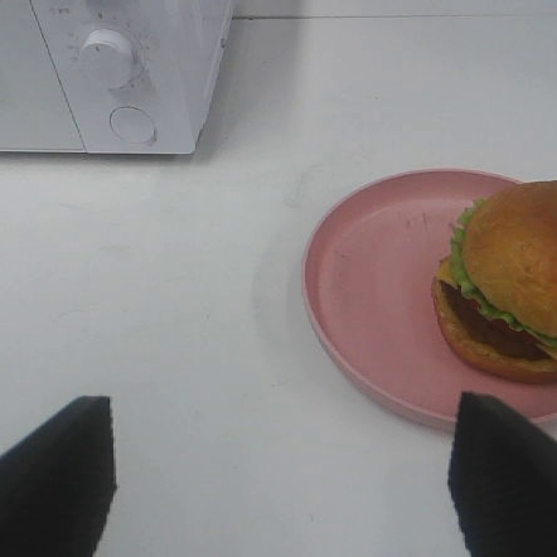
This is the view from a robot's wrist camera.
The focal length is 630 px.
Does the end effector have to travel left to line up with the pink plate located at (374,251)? no
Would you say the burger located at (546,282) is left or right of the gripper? right
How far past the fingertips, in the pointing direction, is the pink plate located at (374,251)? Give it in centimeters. 33 cm
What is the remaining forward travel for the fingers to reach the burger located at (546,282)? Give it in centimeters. 20 cm
